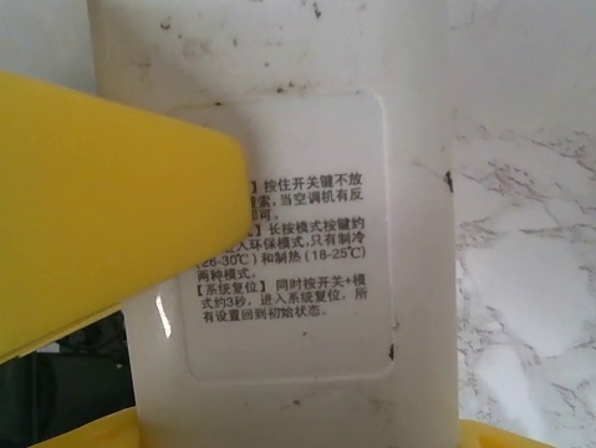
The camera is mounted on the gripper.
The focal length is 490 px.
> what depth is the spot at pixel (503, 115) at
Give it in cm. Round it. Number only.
23
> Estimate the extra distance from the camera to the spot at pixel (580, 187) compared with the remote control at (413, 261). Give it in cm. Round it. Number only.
13
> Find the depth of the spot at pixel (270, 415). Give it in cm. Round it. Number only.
7
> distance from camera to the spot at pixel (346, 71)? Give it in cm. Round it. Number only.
7
